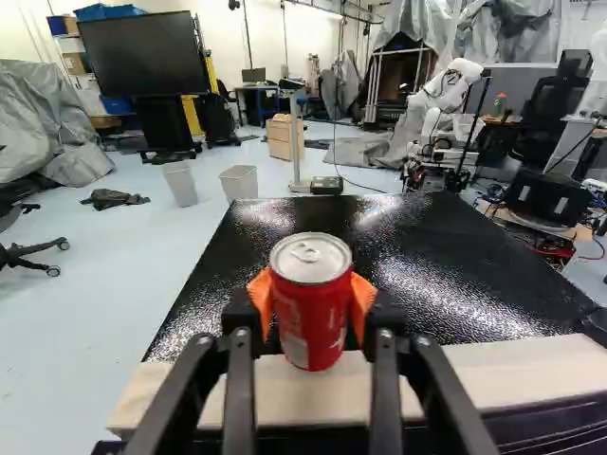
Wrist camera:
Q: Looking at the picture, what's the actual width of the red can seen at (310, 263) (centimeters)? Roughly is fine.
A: 5 centimeters.
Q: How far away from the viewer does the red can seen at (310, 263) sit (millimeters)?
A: 153 millimeters.
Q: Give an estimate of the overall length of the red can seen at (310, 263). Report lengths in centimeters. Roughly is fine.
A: 11 centimeters.
